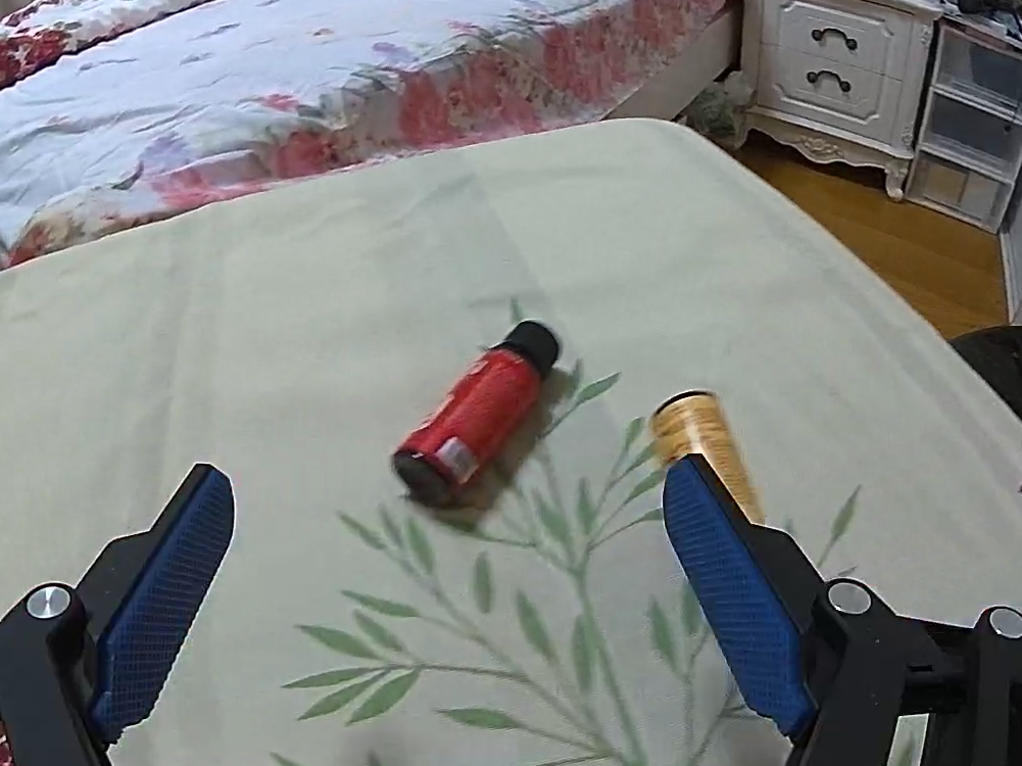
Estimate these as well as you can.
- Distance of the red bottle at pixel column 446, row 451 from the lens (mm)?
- 174mm
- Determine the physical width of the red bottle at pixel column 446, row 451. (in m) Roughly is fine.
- 0.02m
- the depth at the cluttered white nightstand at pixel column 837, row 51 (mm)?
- 1249mm
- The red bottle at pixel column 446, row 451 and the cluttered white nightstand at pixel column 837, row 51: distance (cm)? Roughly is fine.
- 160cm
